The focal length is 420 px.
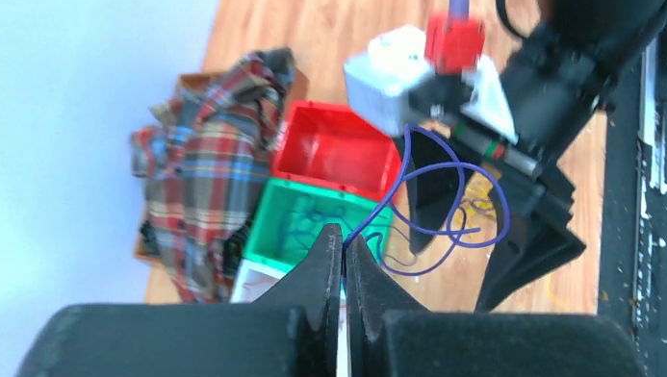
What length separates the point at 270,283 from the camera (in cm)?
61.7

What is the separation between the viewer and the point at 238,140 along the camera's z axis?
0.568 metres

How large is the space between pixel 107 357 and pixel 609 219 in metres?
0.567

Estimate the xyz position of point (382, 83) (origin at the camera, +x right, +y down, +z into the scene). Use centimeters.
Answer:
(2.0, -4.3, 17.0)

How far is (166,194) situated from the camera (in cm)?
60.4

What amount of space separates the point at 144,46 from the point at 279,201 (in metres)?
0.375

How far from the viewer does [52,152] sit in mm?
605

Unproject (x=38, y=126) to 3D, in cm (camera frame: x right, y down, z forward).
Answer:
(-41.2, -8.7, 58.6)

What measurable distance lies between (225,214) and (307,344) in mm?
526

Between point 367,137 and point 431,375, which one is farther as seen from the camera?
point 367,137

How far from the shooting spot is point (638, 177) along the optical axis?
0.474 meters

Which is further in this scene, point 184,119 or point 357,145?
point 357,145

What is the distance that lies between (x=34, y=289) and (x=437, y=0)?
73.6 cm

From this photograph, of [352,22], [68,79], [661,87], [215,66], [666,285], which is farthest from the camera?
[215,66]

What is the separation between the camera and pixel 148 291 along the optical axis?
759 mm

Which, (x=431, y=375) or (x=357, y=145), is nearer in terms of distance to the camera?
(x=431, y=375)

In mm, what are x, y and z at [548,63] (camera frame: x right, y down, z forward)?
(114, -66, 215)

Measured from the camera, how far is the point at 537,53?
21.9 cm

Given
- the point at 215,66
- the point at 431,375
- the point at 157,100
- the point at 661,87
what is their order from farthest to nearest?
the point at 215,66, the point at 157,100, the point at 661,87, the point at 431,375

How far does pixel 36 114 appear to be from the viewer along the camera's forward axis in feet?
1.906

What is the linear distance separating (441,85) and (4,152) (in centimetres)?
61.2

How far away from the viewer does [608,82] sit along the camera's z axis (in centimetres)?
21.6

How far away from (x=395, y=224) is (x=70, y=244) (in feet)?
1.608
